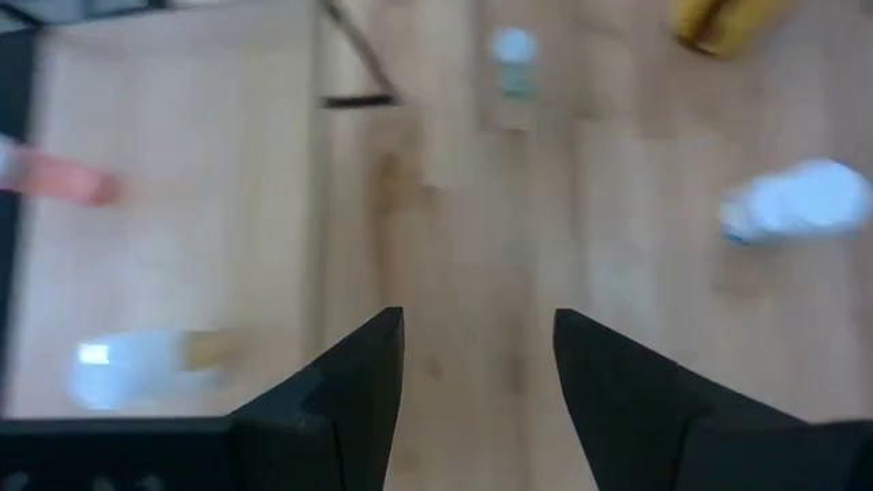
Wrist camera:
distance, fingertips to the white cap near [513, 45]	27.1 cm.
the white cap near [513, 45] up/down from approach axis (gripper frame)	8.5 cm up.
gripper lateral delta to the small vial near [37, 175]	22.4 cm left.
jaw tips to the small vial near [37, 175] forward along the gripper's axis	13.3 cm.
